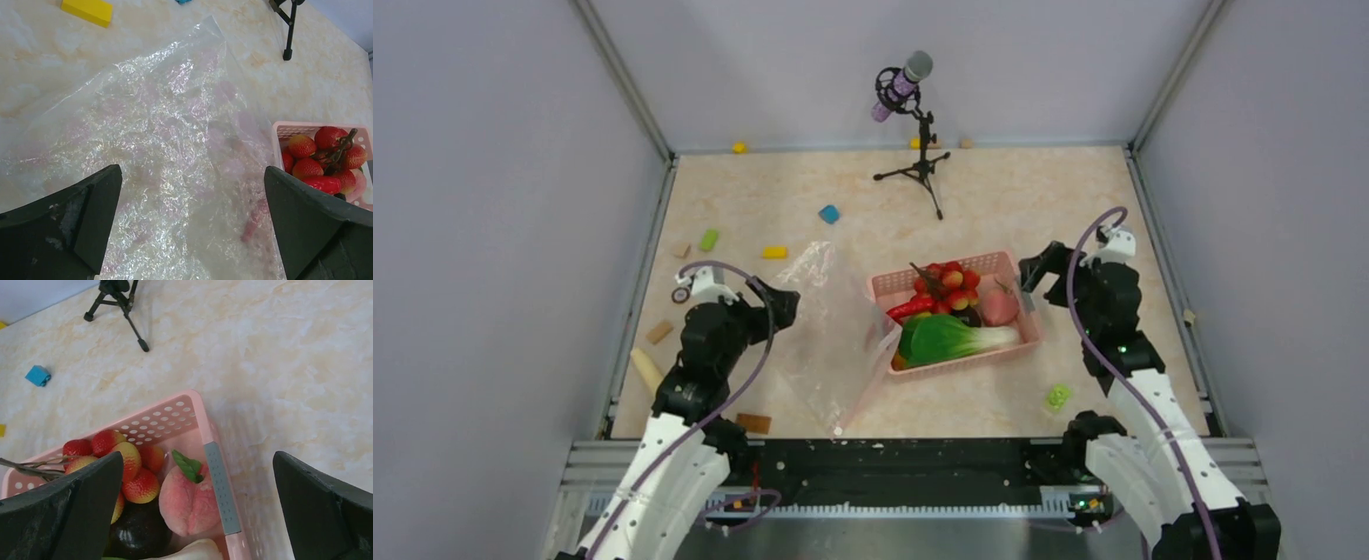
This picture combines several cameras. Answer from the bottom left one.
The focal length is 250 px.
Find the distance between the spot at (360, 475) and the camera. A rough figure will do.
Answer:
About 9in
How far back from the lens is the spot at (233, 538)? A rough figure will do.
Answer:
About 8in
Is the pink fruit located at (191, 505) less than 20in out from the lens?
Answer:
Yes
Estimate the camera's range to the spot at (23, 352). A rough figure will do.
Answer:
About 24in
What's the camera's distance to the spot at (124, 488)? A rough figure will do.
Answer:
About 11in
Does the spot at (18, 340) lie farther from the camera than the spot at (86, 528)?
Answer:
Yes
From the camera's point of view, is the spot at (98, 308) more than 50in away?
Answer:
No
